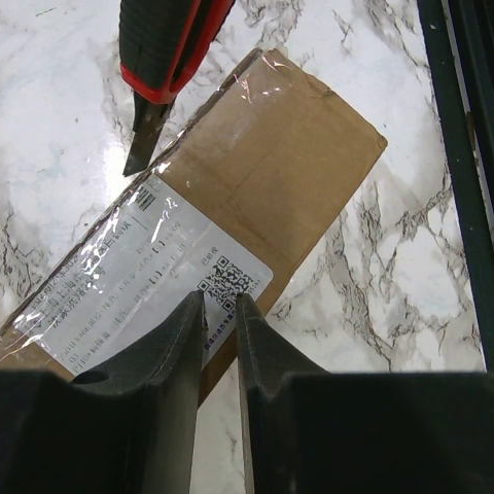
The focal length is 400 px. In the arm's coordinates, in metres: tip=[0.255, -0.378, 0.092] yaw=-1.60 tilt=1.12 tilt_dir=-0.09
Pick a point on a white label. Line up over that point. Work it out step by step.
White label: pixel (156, 251)
Going straight down, the gripper lands at: (218, 303)
Error right in the image ~ -0.024 m
Error up in the image ~ 0.019 m
Image right, in the arm's axes = (cos(yaw), sin(yaw)) = (cos(-1.60), sin(-1.60)) = (-0.029, -1.000)
Image up, in the arm's axes = (-sin(yaw), cos(yaw)) = (1.000, -0.029)
Move = error right * image right + error up * image up = -0.024 * (-0.029, -1.000) + 0.019 * (1.000, -0.029) = (0.020, 0.023) m
Target = tip + move = (0.255, -0.378) + (0.020, 0.023) = (0.275, -0.355) m
Distance to move = sqrt(0.020**2 + 0.023**2) = 0.030 m
Lined up to begin with (within 0.02 m)? 0.030 >= 0.02, so no
